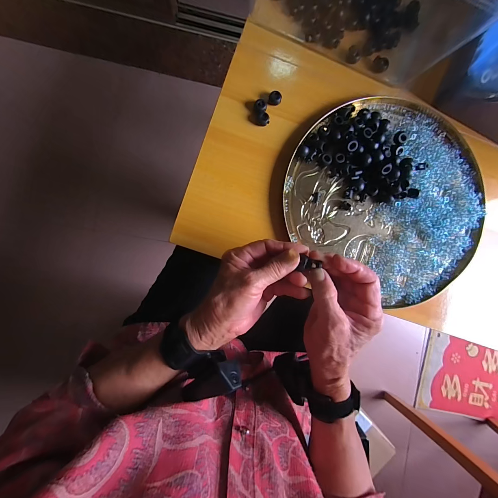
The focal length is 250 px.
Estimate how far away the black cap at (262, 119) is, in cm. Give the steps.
Endpoints: (253, 119), (269, 119)
Physical size ≈ 2.3 cm
Size in pixels = 269 - 253 = 16 px
Depth = focal length × physical size / size in pixels = 250 × 2.3 / 16 = 35.9 cm
